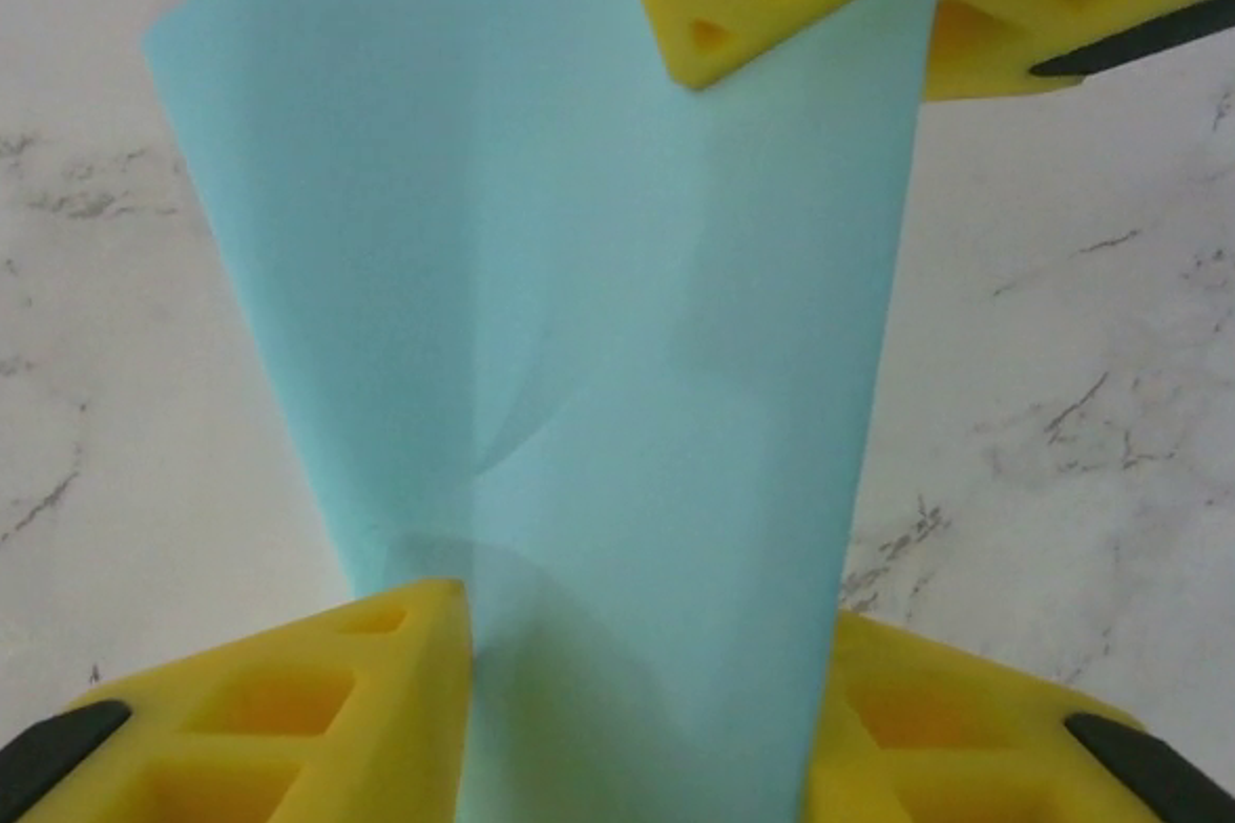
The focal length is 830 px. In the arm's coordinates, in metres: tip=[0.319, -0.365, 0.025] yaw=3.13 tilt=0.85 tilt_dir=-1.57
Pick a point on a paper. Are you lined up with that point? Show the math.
Paper: pixel (568, 288)
Spot straight below the gripper: (595, 626)
Gap right in the image ≈ -0.003 m
Gap up in the image ≈ 0.042 m
Image right, in the arm's axes = (cos(yaw), sin(yaw)) = (cos(3.13), sin(3.13)) = (-1.000, 0.012)
Image up, in the arm's axes = (-sin(yaw), cos(yaw)) = (-0.012, -1.000)
Move = gap right · image right + gap up · image up = -0.003 · (-1.000, 0.012) + 0.042 · (-0.012, -1.000) = (0.002, -0.042) m
Target = tip + move = (0.319, -0.365) + (0.002, -0.042) = (0.321, -0.407) m
Distance to move = √(0.002² + (-0.042)²) = 0.042 m
Lined up (within 0.02 m)? 0.042 ≥ 0.02, so no
